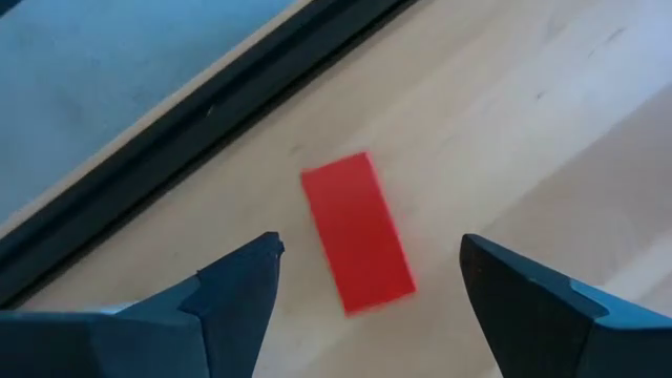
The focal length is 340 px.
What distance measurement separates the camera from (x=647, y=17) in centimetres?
15.0

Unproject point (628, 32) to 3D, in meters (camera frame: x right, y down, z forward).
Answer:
(0.129, -0.072, 0.150)

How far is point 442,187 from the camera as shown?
149 mm

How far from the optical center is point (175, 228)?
0.153 m

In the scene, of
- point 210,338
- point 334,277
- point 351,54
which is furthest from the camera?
point 351,54

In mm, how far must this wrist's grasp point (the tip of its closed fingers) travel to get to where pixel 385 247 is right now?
27

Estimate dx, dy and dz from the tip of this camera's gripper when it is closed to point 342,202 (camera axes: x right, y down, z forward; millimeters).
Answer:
(-8, -15, 29)

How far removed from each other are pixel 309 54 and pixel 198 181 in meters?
0.075

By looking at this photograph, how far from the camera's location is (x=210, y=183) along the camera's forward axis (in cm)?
15.4

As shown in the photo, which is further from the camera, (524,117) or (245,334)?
(524,117)

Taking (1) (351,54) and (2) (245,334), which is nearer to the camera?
(2) (245,334)

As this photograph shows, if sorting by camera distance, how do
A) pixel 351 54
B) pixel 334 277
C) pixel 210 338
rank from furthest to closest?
pixel 351 54 > pixel 334 277 > pixel 210 338

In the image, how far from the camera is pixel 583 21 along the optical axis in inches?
5.98

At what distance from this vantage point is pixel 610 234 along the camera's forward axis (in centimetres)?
14.2

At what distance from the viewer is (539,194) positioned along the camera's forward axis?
0.146m

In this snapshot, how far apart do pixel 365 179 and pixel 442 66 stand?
6.5 cm

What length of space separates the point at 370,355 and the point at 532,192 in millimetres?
99

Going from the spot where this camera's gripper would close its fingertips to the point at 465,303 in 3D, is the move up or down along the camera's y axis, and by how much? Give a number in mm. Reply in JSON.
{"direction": "down", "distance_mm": 28}

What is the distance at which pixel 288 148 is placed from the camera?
0.154 meters

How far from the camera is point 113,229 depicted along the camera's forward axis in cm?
15.3

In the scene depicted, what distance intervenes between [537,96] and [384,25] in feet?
0.248

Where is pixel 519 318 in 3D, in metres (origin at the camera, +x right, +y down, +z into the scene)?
(0.040, 0.028, 0.076)

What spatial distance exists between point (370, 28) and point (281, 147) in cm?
6.7

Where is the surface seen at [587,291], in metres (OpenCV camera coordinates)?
(0.051, 0.020, 0.069)

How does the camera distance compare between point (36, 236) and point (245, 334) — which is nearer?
point (245, 334)

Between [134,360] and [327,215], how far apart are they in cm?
9.8

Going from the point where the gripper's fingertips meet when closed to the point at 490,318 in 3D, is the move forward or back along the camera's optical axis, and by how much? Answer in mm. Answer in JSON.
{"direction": "back", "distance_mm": 22}
